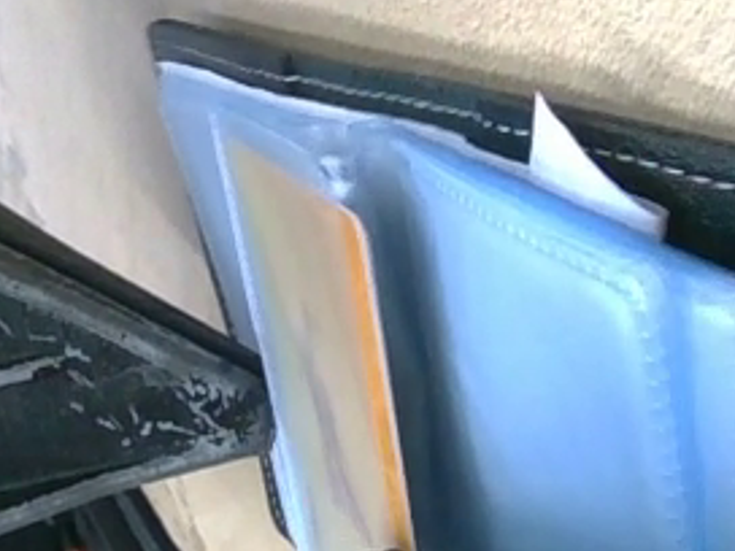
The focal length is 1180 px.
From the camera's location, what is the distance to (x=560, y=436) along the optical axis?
0.113 meters

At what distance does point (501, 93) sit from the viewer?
0.127 m

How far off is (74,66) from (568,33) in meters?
0.199

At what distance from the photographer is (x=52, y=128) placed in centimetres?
33.3

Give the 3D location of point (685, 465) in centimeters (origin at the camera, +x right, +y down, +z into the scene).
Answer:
(2.7, 1.6, 9.6)

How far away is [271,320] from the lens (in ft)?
0.602

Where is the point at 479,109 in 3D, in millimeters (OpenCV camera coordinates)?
(12, -18, 128)

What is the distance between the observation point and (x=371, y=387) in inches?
5.74

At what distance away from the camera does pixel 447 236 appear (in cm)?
12.6

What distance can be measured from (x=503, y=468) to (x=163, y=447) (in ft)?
0.268

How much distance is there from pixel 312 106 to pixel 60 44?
161mm

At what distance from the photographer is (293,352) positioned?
0.176 metres

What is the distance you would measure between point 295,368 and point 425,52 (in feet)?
0.184

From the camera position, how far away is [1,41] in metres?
0.356

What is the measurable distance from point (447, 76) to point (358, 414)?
0.045 m

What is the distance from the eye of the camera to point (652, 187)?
10.5 cm

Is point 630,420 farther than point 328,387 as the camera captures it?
No

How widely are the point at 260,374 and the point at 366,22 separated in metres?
0.065

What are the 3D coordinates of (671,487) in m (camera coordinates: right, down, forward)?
(0.026, 0.018, 0.098)
